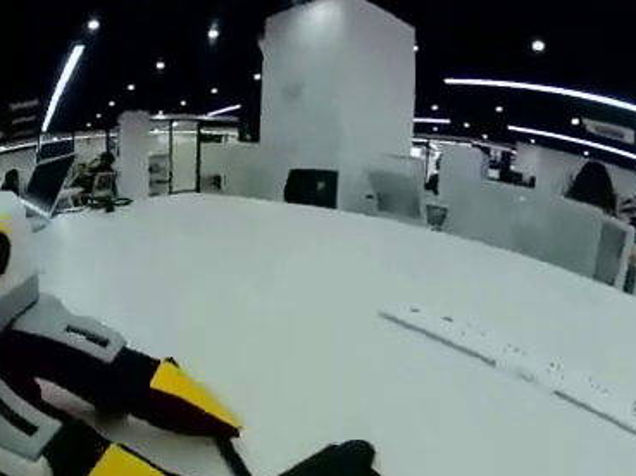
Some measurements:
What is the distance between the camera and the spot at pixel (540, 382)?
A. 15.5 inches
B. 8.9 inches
B
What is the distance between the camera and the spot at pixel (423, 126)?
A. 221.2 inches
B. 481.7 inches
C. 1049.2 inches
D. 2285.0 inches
A
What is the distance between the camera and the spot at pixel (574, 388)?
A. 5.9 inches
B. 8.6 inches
B
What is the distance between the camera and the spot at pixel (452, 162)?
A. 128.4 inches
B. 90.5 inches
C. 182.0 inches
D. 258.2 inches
B
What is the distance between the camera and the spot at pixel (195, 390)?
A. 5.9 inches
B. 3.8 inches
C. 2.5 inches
A
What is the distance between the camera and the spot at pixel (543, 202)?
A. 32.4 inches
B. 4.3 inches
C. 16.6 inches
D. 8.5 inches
A
